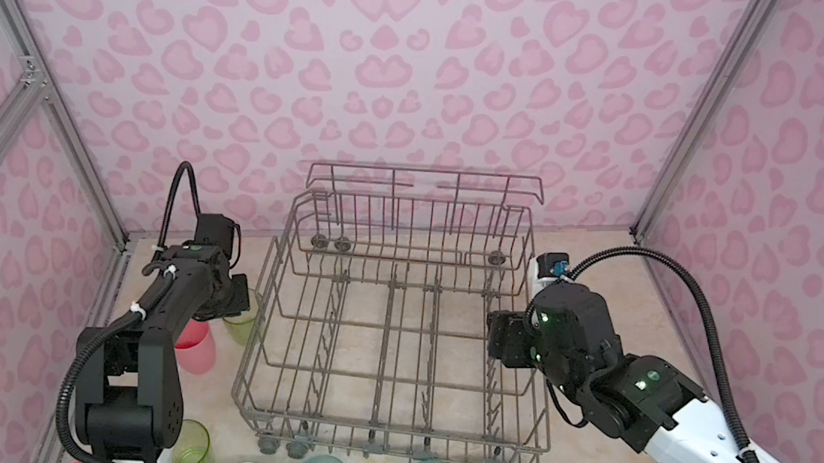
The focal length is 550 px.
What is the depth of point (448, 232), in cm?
111.6
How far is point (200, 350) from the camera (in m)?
0.923
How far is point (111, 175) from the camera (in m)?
1.143
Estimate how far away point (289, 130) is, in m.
1.069
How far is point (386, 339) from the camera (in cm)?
100.6
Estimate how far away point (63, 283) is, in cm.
106.3
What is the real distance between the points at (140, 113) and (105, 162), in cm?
14.7
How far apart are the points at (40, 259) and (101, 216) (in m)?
0.215
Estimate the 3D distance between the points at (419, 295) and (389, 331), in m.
0.116
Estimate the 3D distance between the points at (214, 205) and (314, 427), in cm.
56.7
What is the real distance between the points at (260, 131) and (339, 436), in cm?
59.3
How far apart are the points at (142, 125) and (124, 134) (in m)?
0.047
